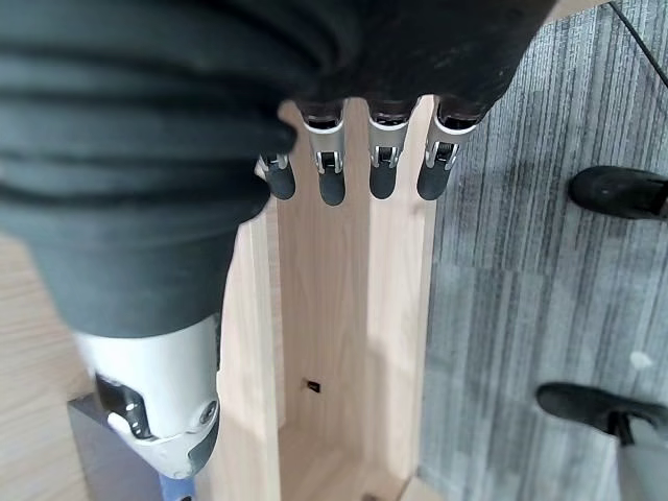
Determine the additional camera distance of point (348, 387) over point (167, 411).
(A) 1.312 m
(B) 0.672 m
(B)
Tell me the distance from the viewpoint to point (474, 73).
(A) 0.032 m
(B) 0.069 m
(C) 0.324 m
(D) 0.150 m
(B)
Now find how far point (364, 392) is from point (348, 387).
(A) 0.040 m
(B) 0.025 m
(A)
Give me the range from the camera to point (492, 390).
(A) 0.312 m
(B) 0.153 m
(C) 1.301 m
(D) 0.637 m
(D)
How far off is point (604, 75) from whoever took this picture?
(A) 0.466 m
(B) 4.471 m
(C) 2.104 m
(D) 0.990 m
(A)
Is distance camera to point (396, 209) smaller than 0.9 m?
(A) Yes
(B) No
(A)
